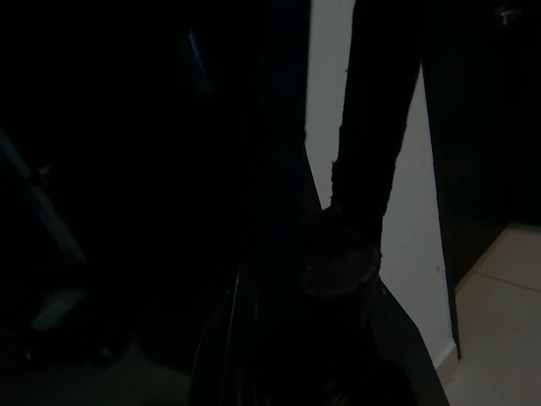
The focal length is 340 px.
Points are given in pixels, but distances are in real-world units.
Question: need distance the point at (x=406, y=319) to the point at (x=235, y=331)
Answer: A straight line from the point at (x=406, y=319) to the point at (x=235, y=331) would be 1.5 in long.

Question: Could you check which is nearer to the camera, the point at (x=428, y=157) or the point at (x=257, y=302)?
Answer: Looking at the point at (x=428, y=157) and the point at (x=257, y=302), what sits nearer the lens is the point at (x=257, y=302).

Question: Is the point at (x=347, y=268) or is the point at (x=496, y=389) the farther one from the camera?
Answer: Out of the point at (x=347, y=268) and the point at (x=496, y=389), the one further from the camera is the point at (x=496, y=389).

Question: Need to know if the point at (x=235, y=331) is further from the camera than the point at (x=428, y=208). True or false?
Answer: false

